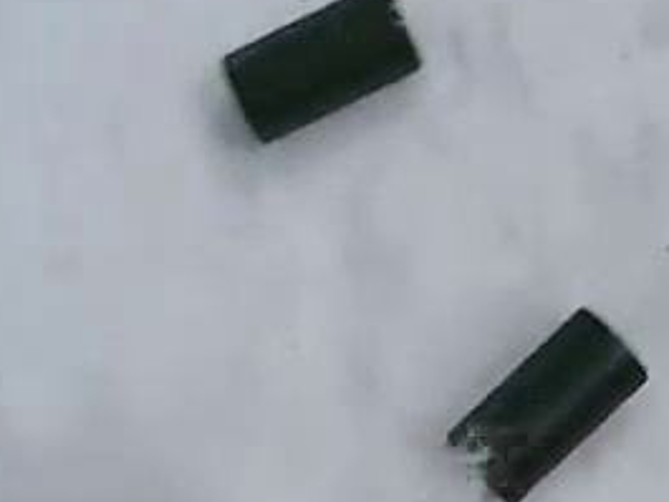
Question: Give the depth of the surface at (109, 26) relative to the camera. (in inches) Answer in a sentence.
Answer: From the lens, the surface at (109, 26) is about 10.3 in away.

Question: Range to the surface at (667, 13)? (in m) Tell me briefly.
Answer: The depth of the surface at (667, 13) is 0.224 m.

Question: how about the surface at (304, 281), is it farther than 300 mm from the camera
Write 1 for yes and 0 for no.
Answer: 0

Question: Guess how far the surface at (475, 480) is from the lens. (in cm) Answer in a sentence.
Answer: Looking through the camera, the surface at (475, 480) is about 21.3 cm away.

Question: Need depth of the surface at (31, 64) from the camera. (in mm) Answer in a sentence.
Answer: Looking through the camera, the surface at (31, 64) is about 264 mm away.

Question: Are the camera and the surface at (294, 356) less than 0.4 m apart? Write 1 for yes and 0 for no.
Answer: 1

